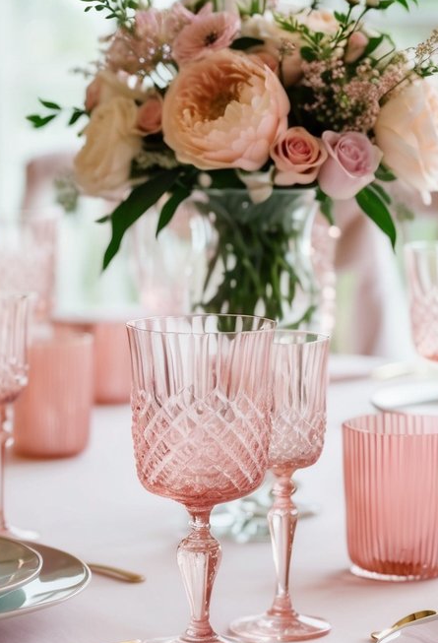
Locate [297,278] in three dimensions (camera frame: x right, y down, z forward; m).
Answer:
(0.07, -0.04, 1.36)

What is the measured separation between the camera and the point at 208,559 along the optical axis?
36.6 inches

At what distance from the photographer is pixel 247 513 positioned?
1310 mm

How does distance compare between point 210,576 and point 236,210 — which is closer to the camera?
point 210,576

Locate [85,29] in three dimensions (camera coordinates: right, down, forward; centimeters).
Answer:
(-39, -85, 421)

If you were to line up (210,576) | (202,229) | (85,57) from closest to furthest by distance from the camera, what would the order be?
(210,576), (202,229), (85,57)

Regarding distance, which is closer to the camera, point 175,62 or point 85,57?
point 175,62

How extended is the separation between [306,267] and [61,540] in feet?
1.15

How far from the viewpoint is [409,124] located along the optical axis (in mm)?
1275

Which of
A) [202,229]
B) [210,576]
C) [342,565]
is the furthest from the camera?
[202,229]

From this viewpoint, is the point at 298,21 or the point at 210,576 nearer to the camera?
the point at 210,576

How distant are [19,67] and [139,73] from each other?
10.2ft

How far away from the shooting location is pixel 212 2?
1.36 m

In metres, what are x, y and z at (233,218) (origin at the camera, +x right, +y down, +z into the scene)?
(0.01, -0.09, 1.34)

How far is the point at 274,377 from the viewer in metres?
1.01

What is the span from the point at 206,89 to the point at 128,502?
14.9 inches

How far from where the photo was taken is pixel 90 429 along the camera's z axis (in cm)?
154

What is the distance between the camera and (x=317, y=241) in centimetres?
145

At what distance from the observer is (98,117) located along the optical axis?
1.33 m

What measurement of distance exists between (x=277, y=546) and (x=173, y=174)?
43 centimetres

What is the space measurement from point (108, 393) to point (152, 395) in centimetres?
85

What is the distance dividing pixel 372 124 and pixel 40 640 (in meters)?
0.56

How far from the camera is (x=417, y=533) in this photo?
1.10 metres
